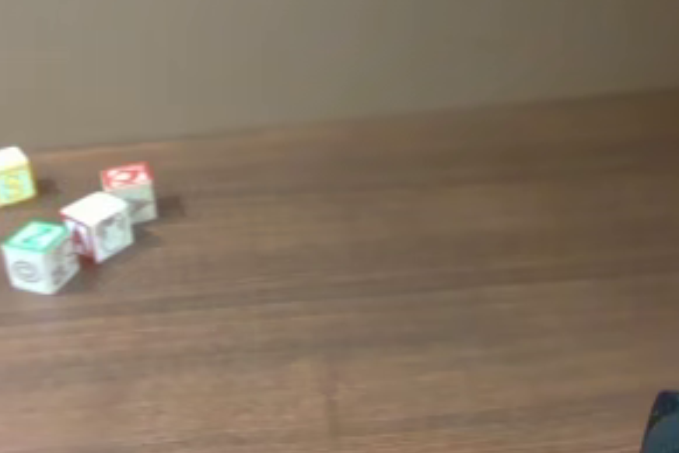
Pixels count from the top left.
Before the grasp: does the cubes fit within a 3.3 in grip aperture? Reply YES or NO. YES
